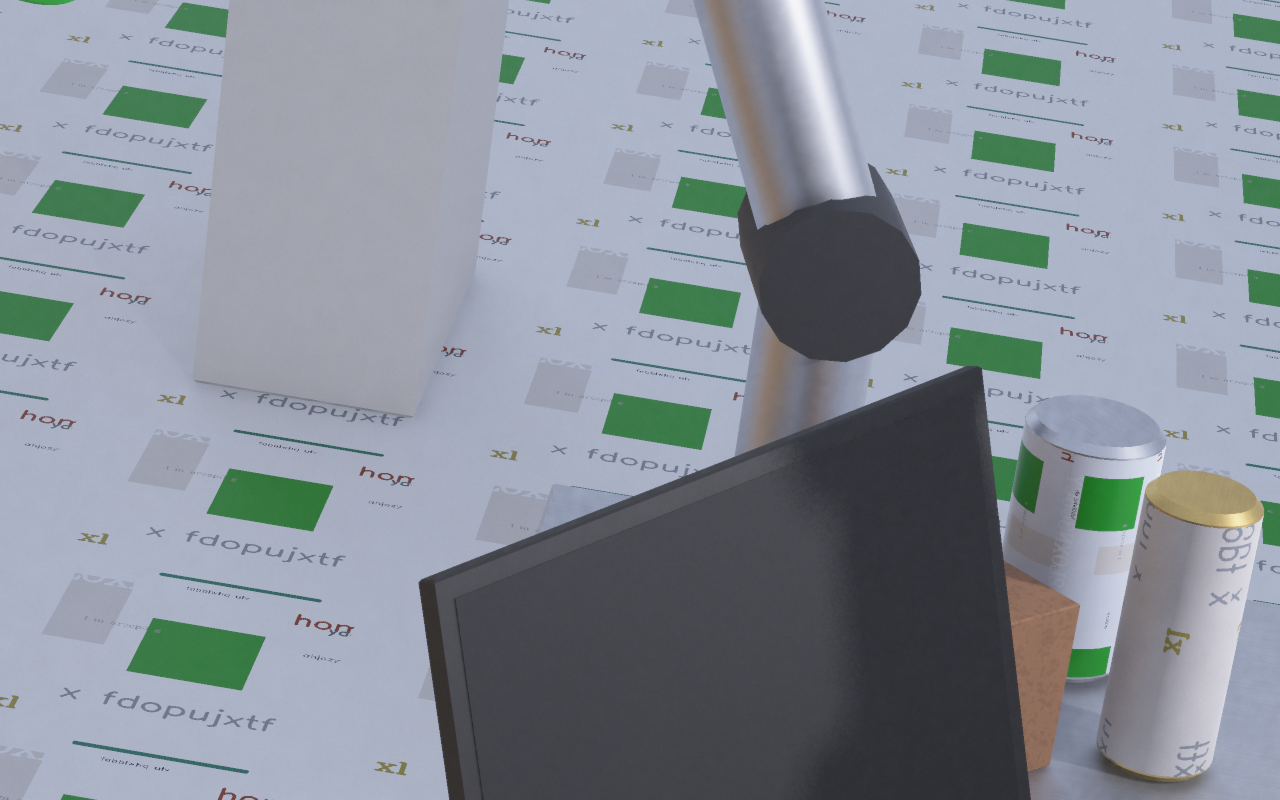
Question: Give the depth of the can located at (1179, 625) relative to the camera.
Answer: About 1.86 metres from the camera.

Question: Give the depth of point (860, 593) relative to the camera.
Answer: About 1.70 metres from the camera.

Question: Give the depth of point (730, 313) relative to the camera.
Answer: About 4.65 metres from the camera.

Question: Give the depth of point (605, 19) relative to the camera.
Answer: About 5.54 metres from the camera.

Question: Give the depth of point (980, 667) relative to the camera.
Answer: About 1.77 metres from the camera.

Question: Give the depth of point (166, 502) relative to the camera.
Answer: About 4.02 metres from the camera.

Question: How far off is point (1132, 462) from whoever took this picture?
Answer: Close to 1.93 metres.

